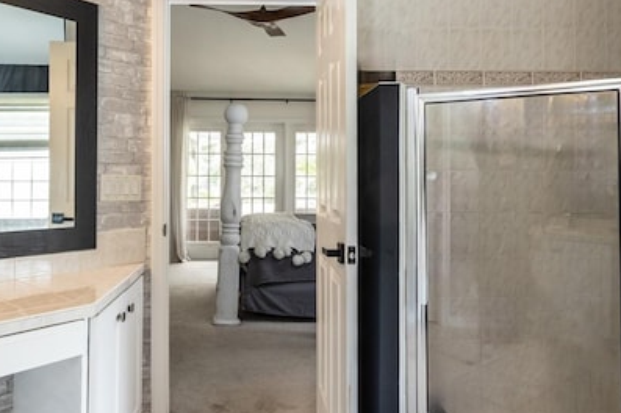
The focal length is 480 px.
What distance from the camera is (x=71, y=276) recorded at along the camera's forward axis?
1.92 m

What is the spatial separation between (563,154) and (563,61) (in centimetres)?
66

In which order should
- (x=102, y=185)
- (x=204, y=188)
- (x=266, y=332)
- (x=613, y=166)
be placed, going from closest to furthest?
(x=613, y=166) < (x=102, y=185) < (x=266, y=332) < (x=204, y=188)

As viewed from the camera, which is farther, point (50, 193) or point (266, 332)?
point (266, 332)

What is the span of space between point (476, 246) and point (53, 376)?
1737 mm

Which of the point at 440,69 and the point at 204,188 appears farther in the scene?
the point at 204,188

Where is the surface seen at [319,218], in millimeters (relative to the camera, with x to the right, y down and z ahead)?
(34, 49, 2281)

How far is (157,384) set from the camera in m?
2.40

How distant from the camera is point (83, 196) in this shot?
2.03 meters

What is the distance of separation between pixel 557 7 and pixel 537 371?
5.48ft

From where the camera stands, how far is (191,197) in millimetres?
7220

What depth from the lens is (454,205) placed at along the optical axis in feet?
7.16

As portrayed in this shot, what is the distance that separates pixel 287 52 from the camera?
17.2 ft

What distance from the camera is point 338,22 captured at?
1.75 m

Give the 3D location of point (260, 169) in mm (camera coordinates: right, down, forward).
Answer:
(-785, -571, 7316)

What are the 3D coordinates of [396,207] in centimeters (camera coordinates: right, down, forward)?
(31, 0, 188)

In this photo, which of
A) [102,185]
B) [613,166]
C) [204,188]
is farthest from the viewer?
[204,188]

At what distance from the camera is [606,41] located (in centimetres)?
245

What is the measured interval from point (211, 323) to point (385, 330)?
98.4 inches

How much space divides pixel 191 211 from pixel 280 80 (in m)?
2.41

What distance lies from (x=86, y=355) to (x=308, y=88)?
19.1 feet

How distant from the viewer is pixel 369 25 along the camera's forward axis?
233 centimetres

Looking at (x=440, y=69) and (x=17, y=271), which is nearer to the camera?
(x=17, y=271)
